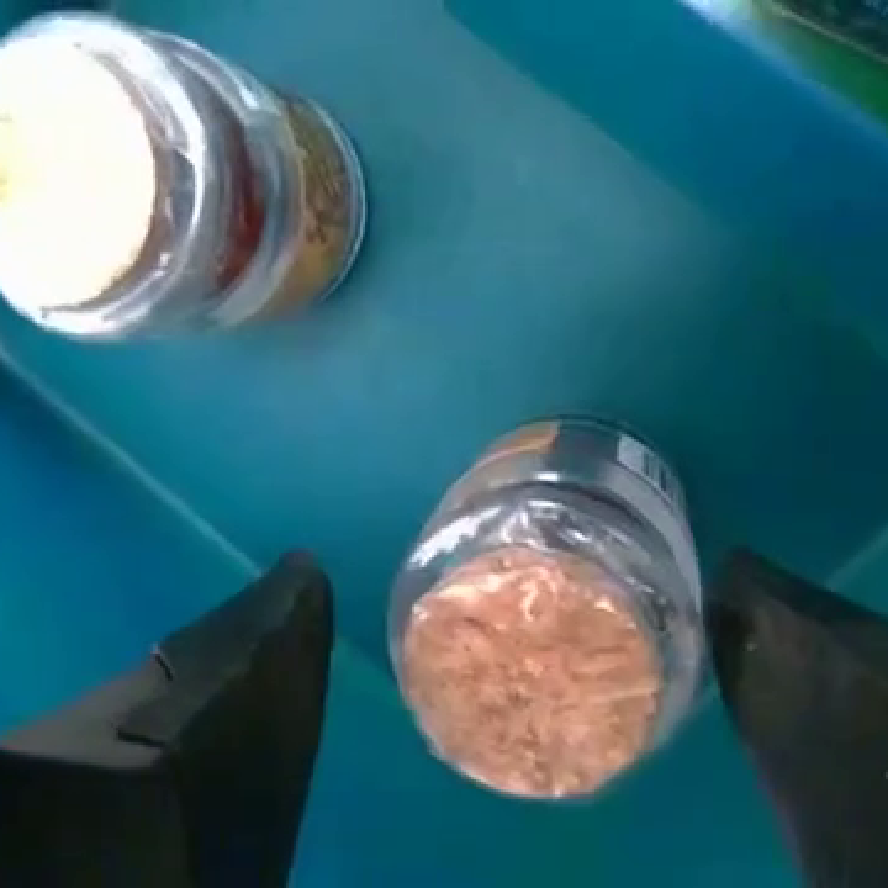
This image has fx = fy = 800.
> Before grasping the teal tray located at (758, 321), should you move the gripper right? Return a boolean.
true
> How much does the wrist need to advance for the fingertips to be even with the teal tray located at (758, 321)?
3.1 cm
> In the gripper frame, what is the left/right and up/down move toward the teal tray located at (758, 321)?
4.0 cm to the right, 3.2 cm up
